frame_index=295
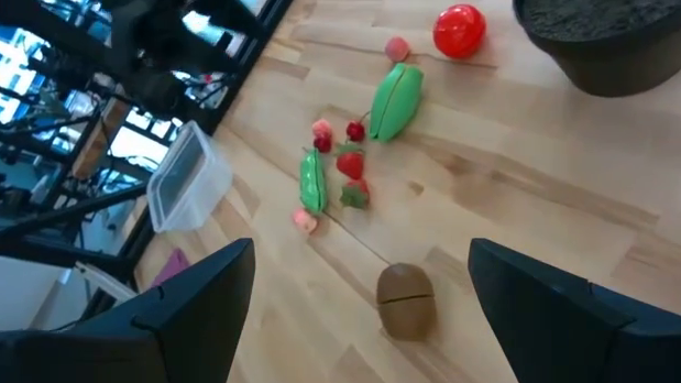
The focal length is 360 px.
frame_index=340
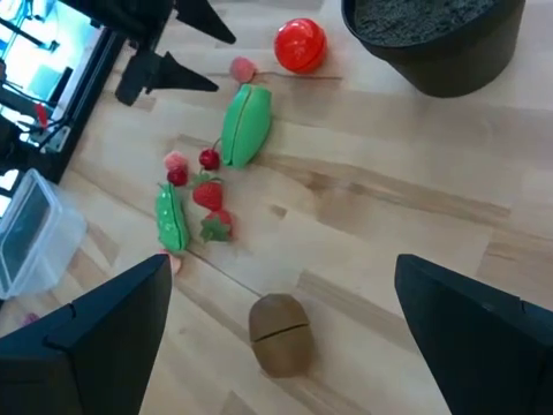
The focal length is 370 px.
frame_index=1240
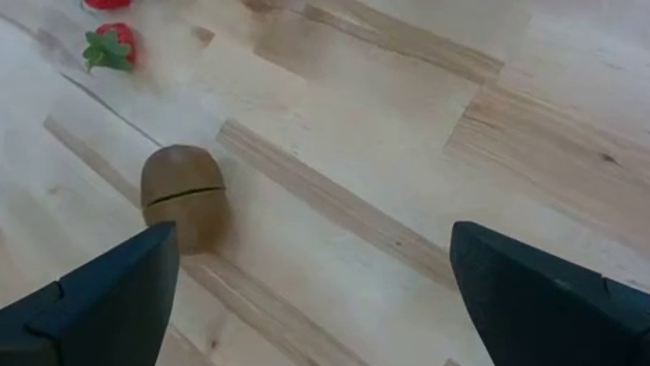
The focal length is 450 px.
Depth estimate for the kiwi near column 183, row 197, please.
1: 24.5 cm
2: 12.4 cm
1: 24.5 cm
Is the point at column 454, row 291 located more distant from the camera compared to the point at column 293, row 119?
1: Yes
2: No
2: No
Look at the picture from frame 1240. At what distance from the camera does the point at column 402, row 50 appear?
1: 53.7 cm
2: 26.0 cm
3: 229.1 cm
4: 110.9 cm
2: 26.0 cm
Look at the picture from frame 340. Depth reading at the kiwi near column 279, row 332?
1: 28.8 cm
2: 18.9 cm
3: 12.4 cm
1: 28.8 cm
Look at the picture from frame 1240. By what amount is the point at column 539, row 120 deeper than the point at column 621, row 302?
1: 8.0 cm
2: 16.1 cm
2: 16.1 cm
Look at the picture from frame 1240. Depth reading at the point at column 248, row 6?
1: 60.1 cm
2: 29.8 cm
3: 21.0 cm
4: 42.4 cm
2: 29.8 cm
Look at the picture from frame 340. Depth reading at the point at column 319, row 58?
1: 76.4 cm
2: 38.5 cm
2: 38.5 cm
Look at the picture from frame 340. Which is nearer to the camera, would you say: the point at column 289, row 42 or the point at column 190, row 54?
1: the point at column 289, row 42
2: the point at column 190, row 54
1: the point at column 289, row 42
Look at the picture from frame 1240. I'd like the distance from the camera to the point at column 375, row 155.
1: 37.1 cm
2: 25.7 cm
2: 25.7 cm
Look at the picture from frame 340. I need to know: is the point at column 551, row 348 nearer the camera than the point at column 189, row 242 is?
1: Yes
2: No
1: Yes
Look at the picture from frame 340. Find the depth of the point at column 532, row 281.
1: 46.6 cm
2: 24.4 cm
2: 24.4 cm
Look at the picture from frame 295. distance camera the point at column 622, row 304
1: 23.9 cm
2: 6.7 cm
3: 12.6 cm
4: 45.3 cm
2: 6.7 cm
